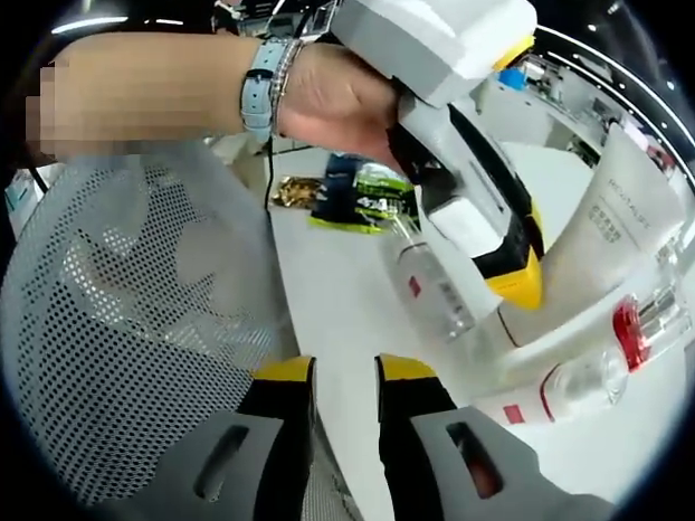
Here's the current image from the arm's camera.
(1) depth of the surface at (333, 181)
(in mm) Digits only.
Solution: 282
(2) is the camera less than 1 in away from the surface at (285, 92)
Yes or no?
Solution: No
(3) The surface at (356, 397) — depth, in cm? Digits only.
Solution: 15.0
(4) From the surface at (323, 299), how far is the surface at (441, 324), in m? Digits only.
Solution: 0.102
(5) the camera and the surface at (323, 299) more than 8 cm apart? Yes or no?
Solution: Yes
